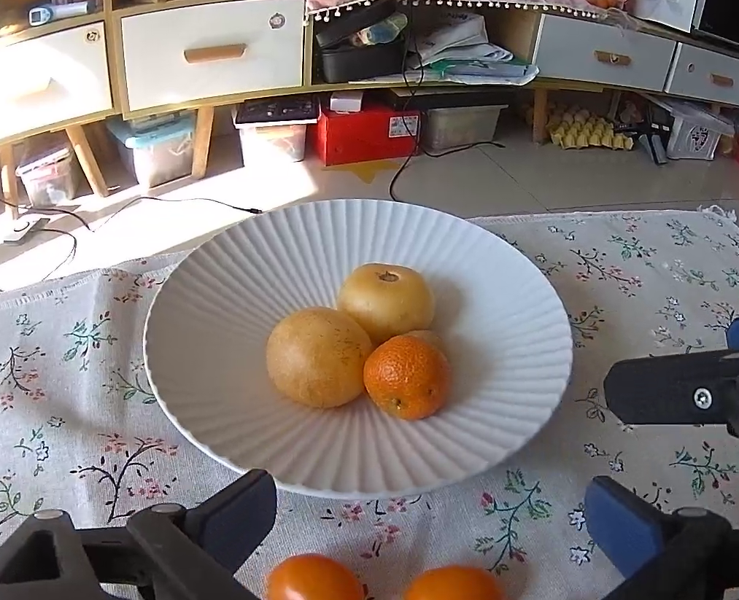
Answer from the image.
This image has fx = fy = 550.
Is the point at (623, 83) set back farther from the camera than the point at (443, 402)? (yes/no)
=> yes
Measure the straight-line distance from the point at (309, 234) to the plate at (214, 382).
=> 124mm
Give me the range from the camera to the point at (635, 13).
=> 1332mm
